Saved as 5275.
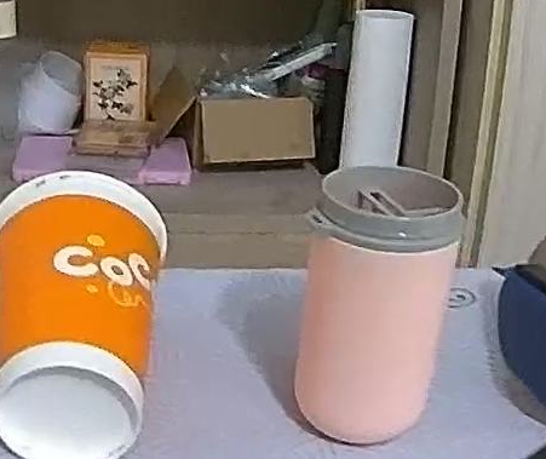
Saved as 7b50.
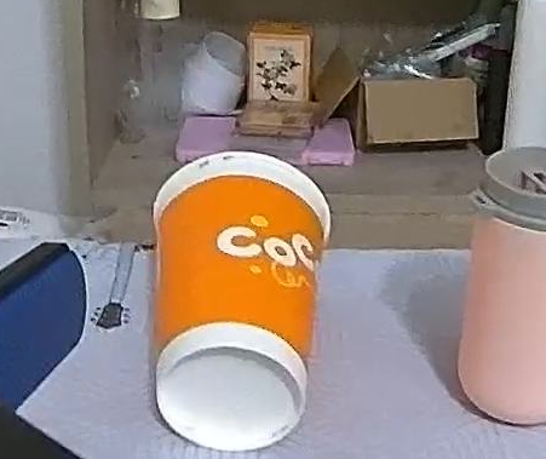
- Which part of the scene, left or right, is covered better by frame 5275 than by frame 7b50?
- right
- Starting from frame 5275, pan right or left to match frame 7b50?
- left
